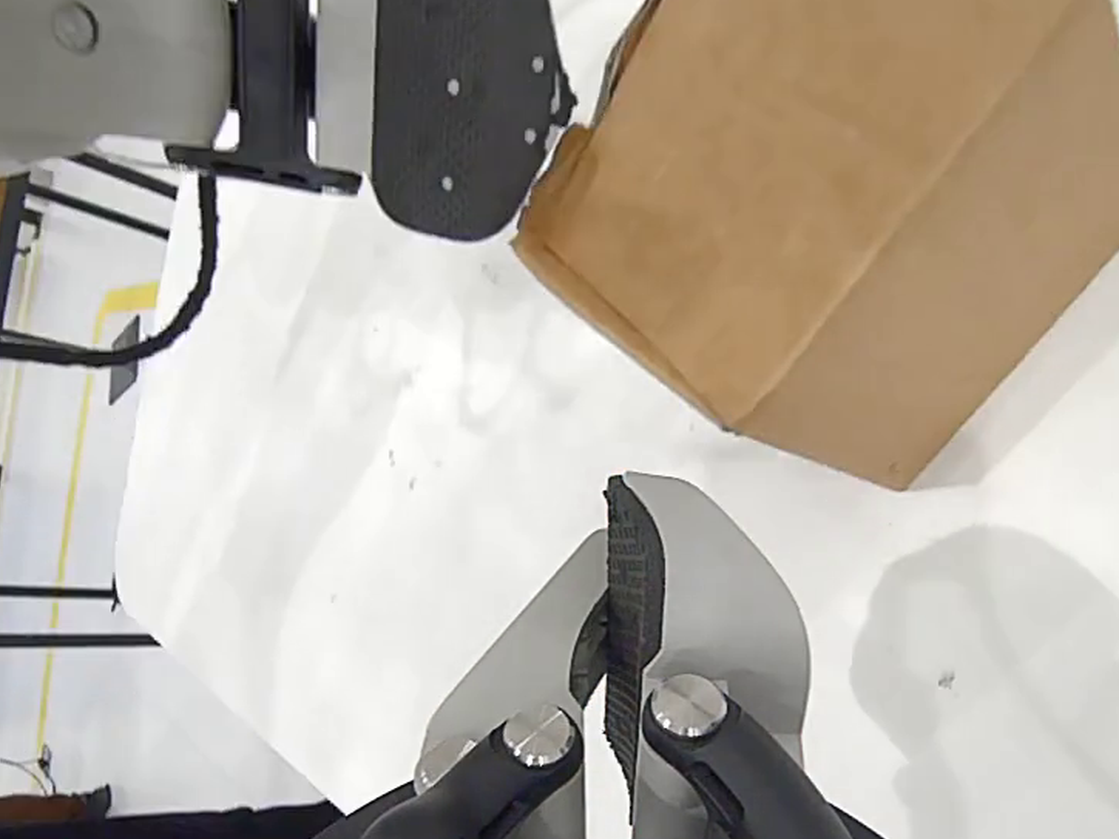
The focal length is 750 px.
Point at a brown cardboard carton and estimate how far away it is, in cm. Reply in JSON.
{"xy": [860, 153], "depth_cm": 11.6}
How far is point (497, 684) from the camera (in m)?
0.100
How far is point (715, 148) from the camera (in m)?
0.132
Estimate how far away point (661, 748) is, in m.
0.087
